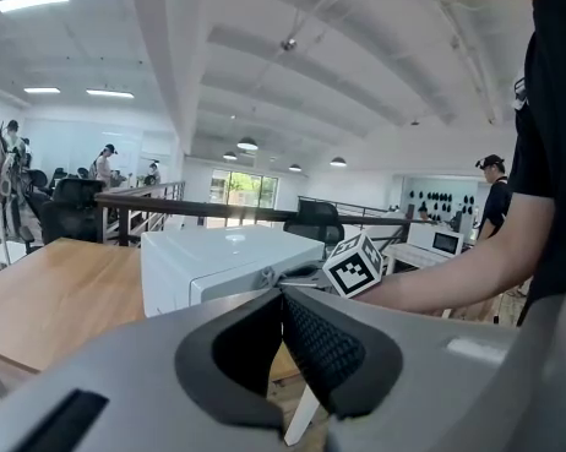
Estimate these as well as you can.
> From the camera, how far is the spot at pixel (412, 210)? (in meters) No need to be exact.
4.6 meters.
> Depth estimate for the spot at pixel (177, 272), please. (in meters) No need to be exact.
0.3 meters.
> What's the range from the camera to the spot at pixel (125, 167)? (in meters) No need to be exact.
3.9 meters.
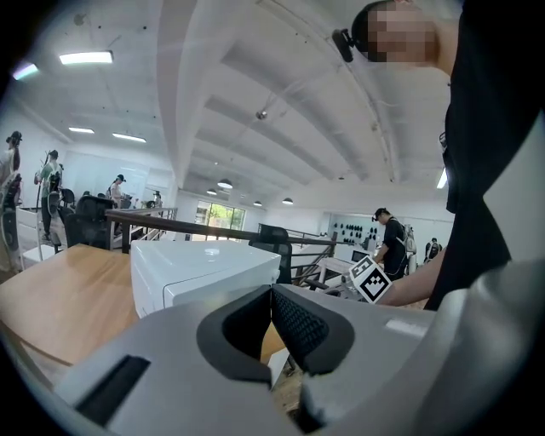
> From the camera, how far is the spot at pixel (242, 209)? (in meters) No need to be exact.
5.7 meters.
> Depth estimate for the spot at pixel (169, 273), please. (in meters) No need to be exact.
0.2 meters.
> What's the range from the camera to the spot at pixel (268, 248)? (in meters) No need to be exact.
1.3 meters.
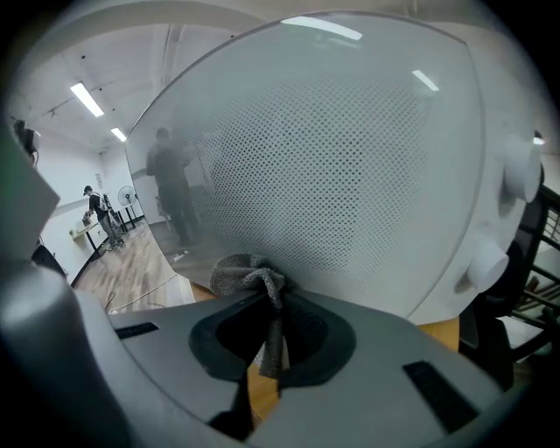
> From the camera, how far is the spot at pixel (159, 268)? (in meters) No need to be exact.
1.3 meters.
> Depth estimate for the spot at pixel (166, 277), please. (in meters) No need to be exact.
1.2 meters.
